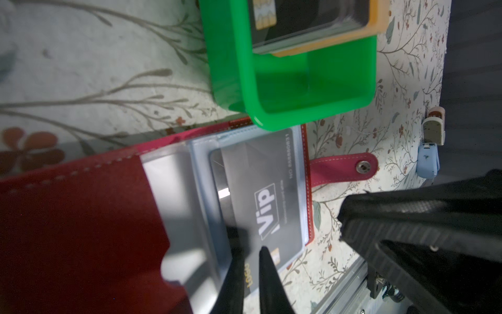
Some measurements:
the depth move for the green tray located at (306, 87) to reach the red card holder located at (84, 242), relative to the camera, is closer
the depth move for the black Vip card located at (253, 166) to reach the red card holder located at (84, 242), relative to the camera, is closer
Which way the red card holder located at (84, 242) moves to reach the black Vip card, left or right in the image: right.
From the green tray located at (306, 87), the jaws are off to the left as seen in the photo.
